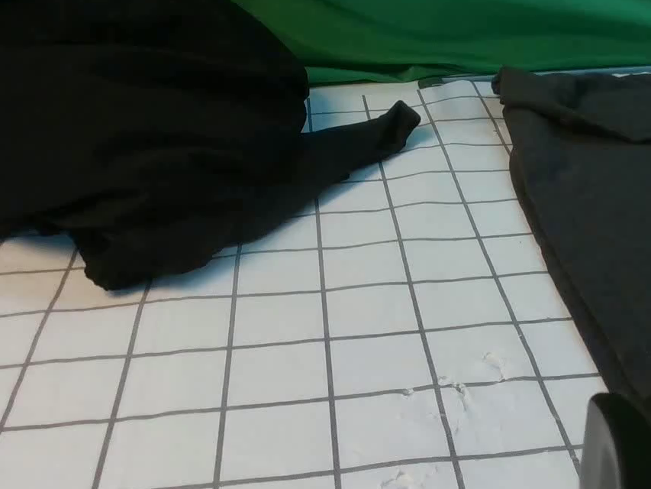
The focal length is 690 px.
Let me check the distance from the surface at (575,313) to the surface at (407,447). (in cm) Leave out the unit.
11.4

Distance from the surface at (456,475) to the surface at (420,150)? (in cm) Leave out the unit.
27.1

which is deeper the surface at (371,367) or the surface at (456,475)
surface at (371,367)

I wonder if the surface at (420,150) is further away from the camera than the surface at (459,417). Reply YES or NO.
YES

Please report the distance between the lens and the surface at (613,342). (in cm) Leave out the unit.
30.5

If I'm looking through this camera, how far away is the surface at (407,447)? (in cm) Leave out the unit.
27.0

